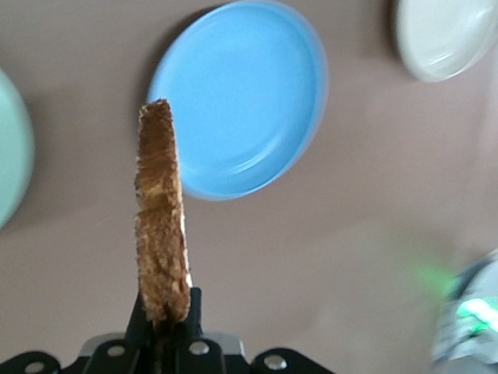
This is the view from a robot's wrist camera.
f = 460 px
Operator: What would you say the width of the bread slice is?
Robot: 1.3 cm.
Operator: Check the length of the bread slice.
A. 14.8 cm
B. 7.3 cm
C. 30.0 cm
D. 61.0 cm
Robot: B
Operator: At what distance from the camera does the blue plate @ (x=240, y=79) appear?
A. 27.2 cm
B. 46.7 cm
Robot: B
